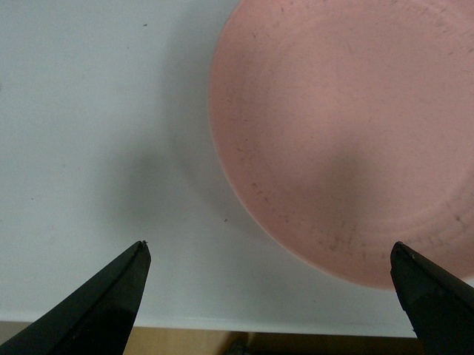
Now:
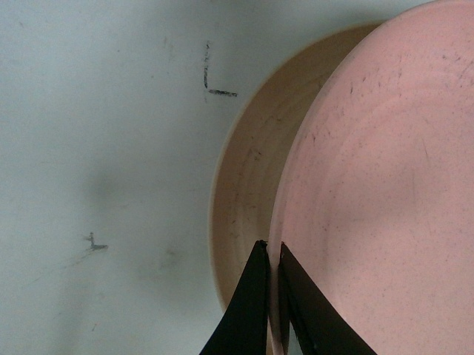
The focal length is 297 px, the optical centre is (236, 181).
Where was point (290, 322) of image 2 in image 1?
on the gripper
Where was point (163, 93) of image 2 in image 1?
out of view
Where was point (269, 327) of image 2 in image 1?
on the gripper
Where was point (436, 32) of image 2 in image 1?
out of view
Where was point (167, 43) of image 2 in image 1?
out of view
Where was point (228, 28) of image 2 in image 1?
out of view
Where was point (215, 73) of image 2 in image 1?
out of view
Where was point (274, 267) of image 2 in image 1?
on the gripper
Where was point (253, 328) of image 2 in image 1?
on the gripper
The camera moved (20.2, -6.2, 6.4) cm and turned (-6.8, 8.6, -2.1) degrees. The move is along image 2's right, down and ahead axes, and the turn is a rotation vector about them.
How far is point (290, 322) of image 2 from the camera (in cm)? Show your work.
In image 1: it moves with the camera, so can't triangulate
Estimated depth ≈ 7.5 cm
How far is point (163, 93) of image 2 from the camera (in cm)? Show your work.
In image 1: out of view, so can't triangulate
Estimated depth ≈ 16.4 cm
